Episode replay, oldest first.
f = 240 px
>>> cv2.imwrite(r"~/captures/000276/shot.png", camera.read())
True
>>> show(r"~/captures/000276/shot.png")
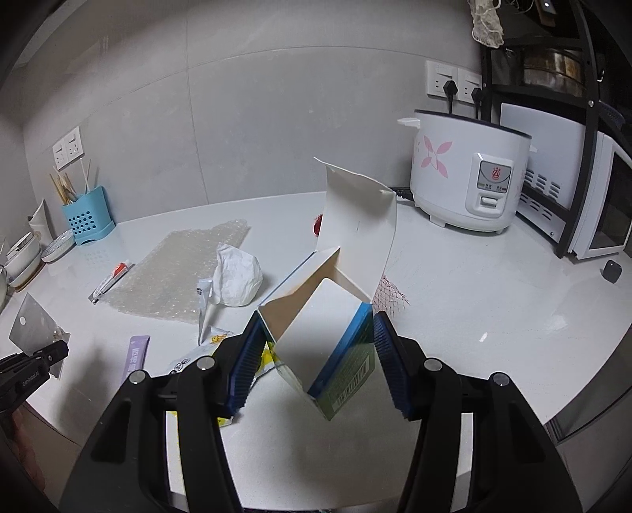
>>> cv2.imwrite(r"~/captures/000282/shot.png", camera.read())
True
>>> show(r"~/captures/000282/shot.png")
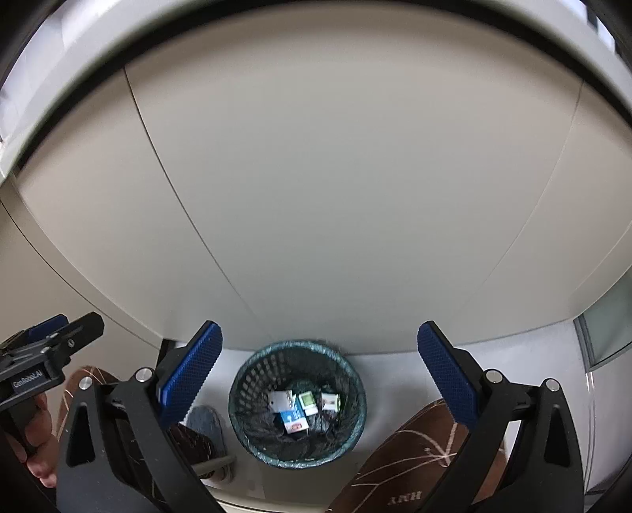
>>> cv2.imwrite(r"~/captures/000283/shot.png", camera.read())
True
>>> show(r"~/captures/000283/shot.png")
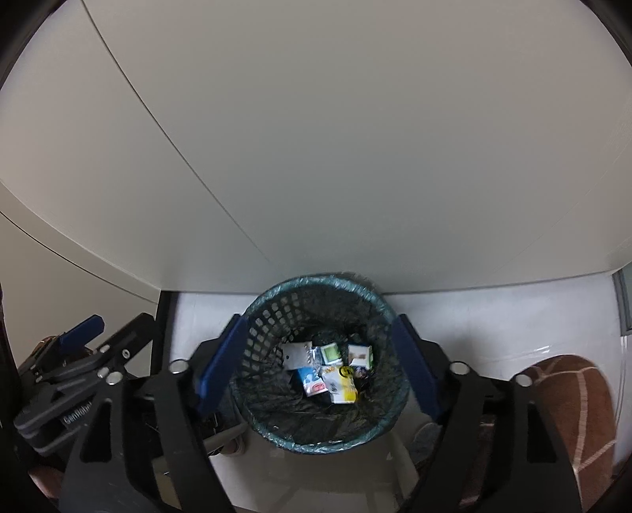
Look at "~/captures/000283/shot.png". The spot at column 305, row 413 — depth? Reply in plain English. I'd estimate 363 millimeters.
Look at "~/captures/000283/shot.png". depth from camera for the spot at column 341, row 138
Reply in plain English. Looks like 152 millimeters.
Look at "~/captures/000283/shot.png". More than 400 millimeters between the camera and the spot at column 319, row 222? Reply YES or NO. NO
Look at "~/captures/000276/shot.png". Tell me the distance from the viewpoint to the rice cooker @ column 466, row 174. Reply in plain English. Close to 304 millimeters.
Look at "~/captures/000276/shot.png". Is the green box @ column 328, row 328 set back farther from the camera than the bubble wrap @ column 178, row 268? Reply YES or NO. NO
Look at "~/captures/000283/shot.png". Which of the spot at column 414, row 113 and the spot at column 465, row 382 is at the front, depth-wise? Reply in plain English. That would be the spot at column 465, row 382.
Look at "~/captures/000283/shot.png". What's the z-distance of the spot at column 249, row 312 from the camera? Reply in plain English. Roughly 371 millimeters.
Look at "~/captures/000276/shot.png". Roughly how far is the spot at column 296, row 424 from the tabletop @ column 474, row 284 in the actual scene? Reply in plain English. They're about 263 millimeters apart.
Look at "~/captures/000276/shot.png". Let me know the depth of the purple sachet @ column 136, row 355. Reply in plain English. 192 millimeters or so.
